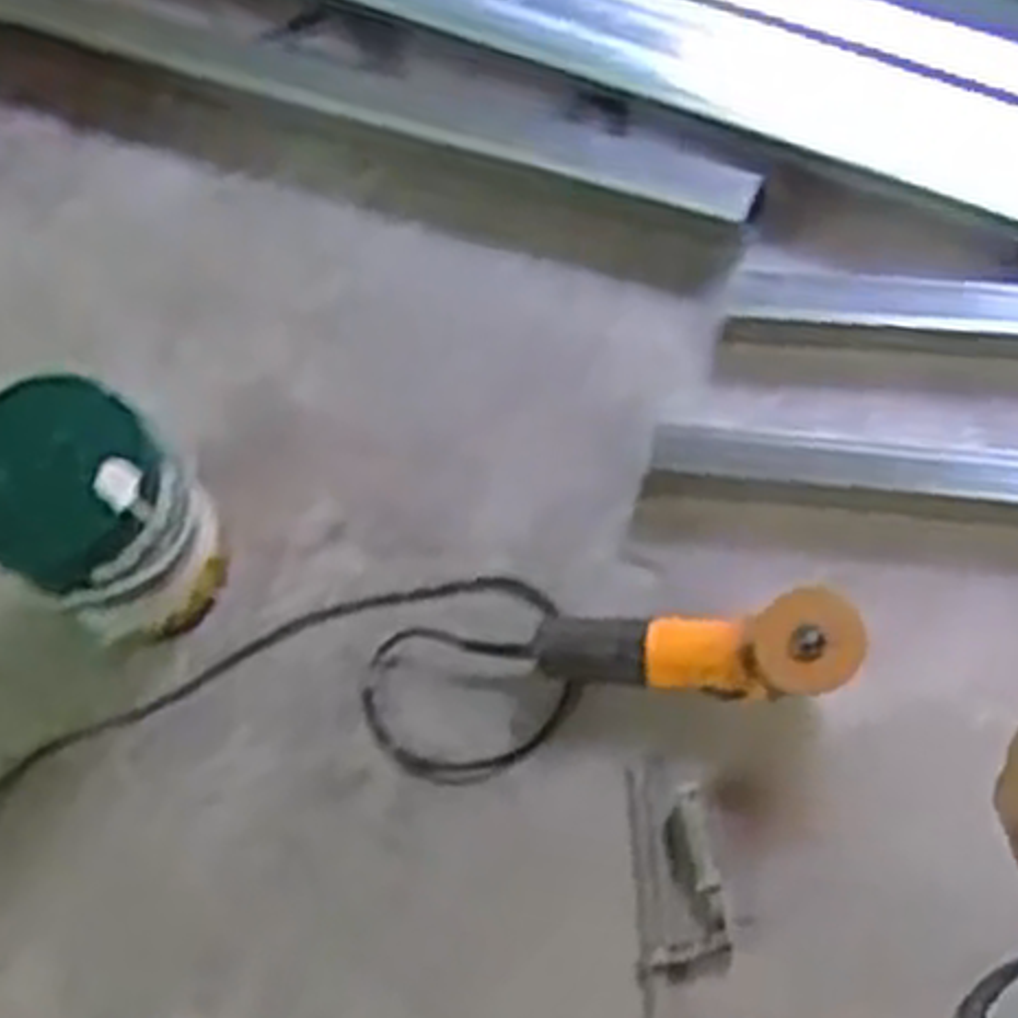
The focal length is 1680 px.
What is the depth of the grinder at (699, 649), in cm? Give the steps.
Endpoints: (536, 666), (867, 637)
Physical size ≈ 28.0 cm
Size in pixels = sqrt((867 - 536)^2 + (666 - 637)^2) = 332 px
Depth = focal length * physical size / size in pixels = 1680 * 28.0 / 332 = 141.7 cm
